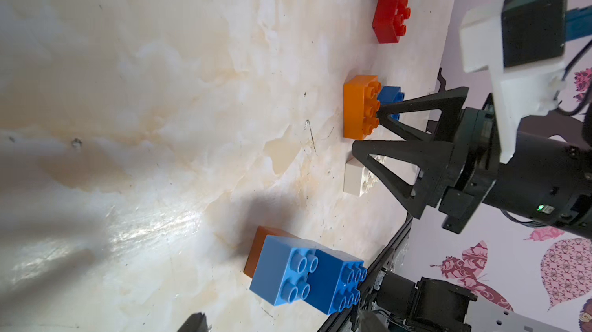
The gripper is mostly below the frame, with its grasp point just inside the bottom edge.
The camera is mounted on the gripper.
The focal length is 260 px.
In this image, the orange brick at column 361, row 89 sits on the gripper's right.
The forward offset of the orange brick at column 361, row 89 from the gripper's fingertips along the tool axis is 17 cm.
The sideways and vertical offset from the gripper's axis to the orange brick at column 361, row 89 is 7 cm to the right and 5 cm up.
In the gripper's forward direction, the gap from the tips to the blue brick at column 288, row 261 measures 4 cm.
